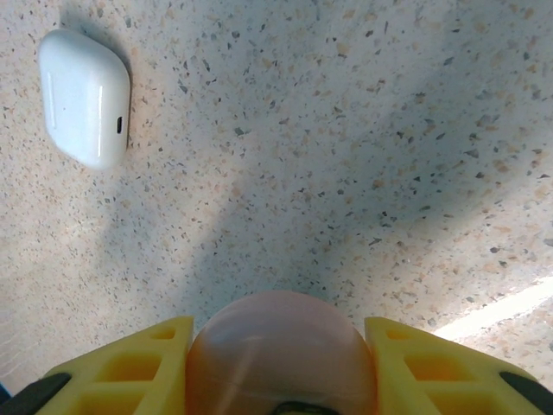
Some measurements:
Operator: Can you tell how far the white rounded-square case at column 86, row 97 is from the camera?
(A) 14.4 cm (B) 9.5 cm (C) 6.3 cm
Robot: (A)
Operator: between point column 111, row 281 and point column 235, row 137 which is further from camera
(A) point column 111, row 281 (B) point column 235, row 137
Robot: (A)
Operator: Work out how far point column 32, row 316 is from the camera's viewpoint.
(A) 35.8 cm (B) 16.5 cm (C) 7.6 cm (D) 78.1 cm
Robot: (A)
